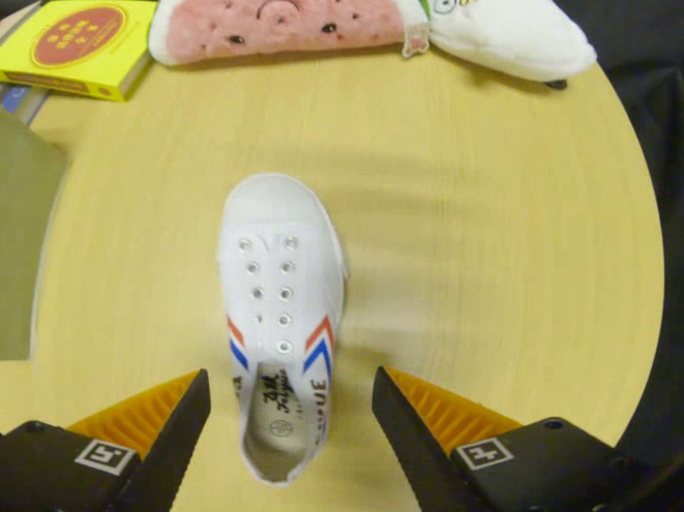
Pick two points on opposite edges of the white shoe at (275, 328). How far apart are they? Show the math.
Real span ≈ 7.0 cm
Edges: (228, 334), (340, 322)
Span in the image = sqrt((340 - 228)^2 + (334 - 322)^2) = 113 px
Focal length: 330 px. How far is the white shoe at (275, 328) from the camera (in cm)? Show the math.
Depth = focal length * real span / span in the image = 330 * 7.0 / 113 = 20.4 cm
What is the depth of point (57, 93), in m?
0.349
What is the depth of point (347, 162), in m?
0.272
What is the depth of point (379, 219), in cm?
25.5
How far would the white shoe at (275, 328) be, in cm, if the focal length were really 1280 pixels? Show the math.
Depth = focal length * real span / span in the image = 1280 * 7.0 / 113 = 79.3 cm
